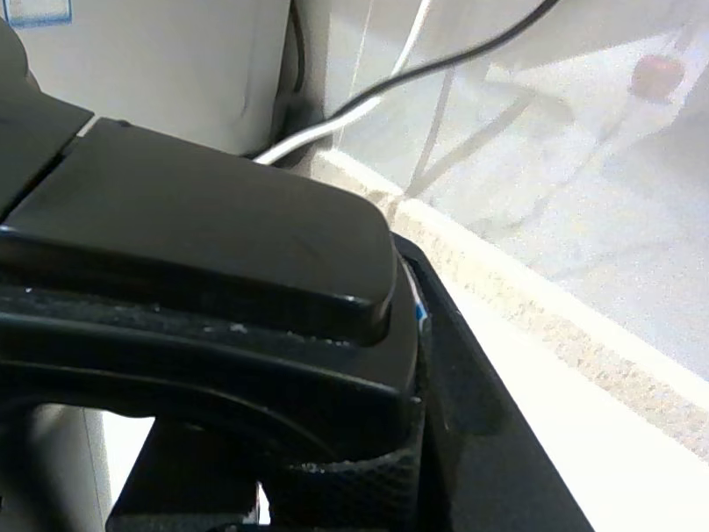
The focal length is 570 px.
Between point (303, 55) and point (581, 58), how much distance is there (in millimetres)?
268

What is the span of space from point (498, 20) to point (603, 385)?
29.4 centimetres

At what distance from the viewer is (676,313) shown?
45.1cm

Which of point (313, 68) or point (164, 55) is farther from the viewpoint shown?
point (313, 68)

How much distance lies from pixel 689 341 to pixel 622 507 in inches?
5.41

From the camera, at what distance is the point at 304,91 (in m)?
0.599

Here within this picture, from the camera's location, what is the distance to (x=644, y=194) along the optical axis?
1.427 ft

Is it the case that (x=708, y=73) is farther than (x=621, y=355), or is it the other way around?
(x=621, y=355)

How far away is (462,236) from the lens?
543mm

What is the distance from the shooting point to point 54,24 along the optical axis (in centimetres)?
36.7

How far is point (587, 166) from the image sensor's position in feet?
1.488

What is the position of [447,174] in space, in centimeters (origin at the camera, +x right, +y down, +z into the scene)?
(8.3, -8.3, 54.1)

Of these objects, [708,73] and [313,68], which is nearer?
[708,73]

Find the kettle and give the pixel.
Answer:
(64, 247)

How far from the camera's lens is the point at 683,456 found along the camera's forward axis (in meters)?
0.441

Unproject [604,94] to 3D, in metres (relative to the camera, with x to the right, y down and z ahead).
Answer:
(0.172, -0.120, 0.427)

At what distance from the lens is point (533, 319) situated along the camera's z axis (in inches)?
19.87

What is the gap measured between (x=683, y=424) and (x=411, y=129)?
32.1 cm
